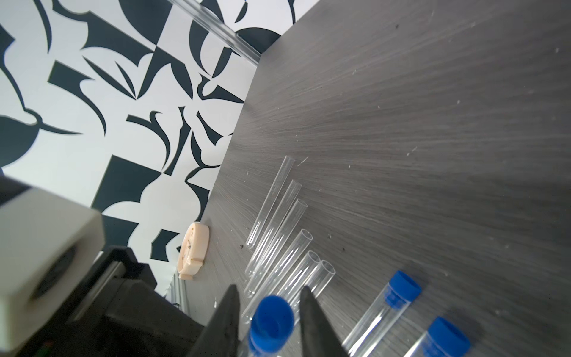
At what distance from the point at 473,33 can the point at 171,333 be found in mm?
281

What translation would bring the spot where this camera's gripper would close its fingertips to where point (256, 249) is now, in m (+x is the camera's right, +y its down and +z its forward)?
(-0.031, 0.053, 0.225)

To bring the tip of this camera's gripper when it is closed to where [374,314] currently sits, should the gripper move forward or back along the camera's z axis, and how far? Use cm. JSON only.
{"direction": "forward", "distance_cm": 5.4}

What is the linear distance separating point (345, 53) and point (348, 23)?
0.182ft

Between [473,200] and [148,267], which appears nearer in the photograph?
[473,200]

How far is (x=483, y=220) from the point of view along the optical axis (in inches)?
4.59

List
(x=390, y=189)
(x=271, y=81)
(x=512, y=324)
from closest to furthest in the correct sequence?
1. (x=512, y=324)
2. (x=390, y=189)
3. (x=271, y=81)

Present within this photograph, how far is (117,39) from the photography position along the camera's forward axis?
54.8 centimetres

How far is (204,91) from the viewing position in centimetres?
66.7

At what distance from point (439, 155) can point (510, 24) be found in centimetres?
9.1

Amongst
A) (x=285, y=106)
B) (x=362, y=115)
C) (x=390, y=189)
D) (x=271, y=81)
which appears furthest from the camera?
(x=271, y=81)

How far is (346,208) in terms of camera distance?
0.661 feet

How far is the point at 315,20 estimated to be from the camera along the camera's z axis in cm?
41.2

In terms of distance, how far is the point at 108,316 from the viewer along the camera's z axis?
0.101 metres

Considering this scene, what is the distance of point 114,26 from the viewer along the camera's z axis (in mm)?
540

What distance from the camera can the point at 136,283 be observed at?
11.3 cm

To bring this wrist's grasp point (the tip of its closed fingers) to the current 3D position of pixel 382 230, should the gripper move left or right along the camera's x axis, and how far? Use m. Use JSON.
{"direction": "right", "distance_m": 0.088}

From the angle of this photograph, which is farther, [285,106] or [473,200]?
[285,106]

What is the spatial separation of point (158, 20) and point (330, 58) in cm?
56.7

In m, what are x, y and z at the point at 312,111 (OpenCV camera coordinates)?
(0.058, -0.101, 0.316)

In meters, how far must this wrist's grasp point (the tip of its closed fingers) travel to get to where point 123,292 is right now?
0.085

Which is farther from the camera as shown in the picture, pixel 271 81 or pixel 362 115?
pixel 271 81

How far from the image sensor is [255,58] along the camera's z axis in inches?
27.95

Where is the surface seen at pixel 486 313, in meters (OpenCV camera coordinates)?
(0.112, 0.066, 0.105)

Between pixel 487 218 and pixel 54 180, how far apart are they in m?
0.819

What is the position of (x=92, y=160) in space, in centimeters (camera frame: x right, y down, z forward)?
(-51.0, -5.2, 55.7)

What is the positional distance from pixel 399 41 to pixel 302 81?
187 millimetres
